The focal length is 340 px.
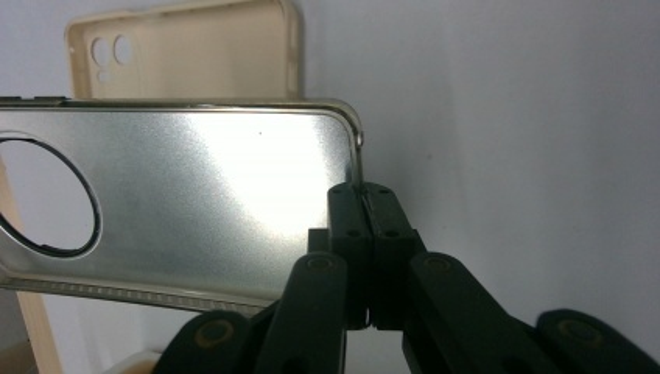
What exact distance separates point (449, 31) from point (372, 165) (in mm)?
67

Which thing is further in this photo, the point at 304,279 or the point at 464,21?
the point at 464,21

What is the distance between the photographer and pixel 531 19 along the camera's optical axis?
0.428 ft

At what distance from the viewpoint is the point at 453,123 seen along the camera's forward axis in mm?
148

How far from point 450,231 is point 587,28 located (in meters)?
0.094

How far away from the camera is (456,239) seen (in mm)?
155

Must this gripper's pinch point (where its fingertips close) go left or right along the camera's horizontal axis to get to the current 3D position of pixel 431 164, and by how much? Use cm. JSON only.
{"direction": "right", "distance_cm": 3.7}

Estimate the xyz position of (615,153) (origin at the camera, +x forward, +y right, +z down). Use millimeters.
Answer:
(127, 109, -13)

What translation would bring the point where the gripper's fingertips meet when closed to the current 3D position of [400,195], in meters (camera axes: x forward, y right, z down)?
(0.049, 0.025, -0.004)

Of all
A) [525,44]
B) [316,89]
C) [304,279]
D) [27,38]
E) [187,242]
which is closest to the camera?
[304,279]

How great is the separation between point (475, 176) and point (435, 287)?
101 millimetres

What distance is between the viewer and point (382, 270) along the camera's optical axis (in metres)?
0.071

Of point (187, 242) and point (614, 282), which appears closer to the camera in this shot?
point (187, 242)

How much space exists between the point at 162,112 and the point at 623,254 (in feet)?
0.567

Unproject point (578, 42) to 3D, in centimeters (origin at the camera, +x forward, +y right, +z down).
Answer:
(12.6, 9.4, -5.5)

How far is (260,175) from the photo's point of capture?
9.7 centimetres

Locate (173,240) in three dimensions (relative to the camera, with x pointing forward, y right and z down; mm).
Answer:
(113, -52, 18)

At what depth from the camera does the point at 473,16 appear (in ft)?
0.453

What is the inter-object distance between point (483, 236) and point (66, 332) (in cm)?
36.0

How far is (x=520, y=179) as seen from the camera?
141mm

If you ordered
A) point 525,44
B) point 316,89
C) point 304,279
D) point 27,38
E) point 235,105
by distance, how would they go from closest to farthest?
point 304,279
point 235,105
point 525,44
point 316,89
point 27,38

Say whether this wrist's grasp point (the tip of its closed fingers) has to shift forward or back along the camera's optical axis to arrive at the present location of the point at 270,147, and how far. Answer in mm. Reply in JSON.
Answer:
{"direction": "back", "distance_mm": 20}

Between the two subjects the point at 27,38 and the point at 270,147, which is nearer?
the point at 270,147

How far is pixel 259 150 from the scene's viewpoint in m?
0.094

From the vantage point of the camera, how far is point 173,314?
0.241 meters

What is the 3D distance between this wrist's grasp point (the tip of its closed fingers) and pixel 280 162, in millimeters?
33

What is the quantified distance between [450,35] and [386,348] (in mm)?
156
